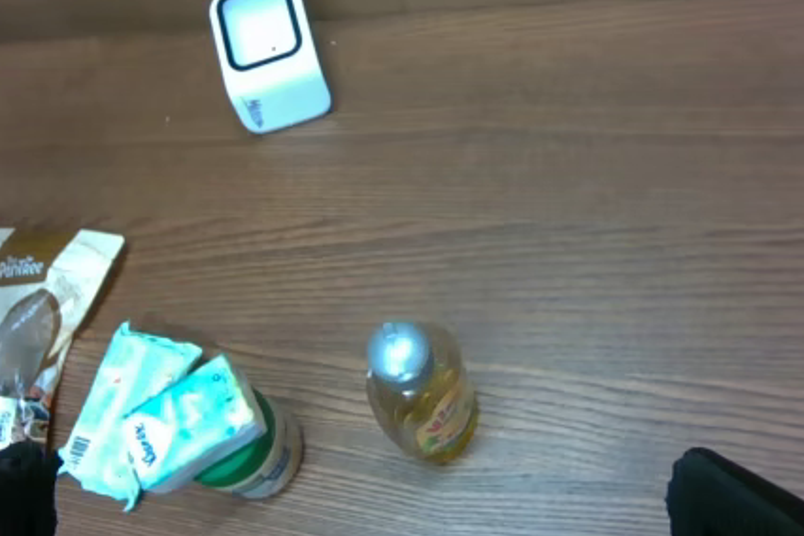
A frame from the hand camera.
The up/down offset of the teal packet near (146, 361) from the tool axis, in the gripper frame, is 20.4 centimeters down.
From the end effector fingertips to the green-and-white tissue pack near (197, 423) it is 28.7 centimeters.
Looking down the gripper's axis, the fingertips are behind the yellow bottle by 17.8 centimeters.
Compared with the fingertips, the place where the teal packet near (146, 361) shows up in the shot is higher.
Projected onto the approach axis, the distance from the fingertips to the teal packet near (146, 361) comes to 32.4 centimeters.
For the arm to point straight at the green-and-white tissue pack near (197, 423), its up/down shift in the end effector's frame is 16.7 centimeters down.
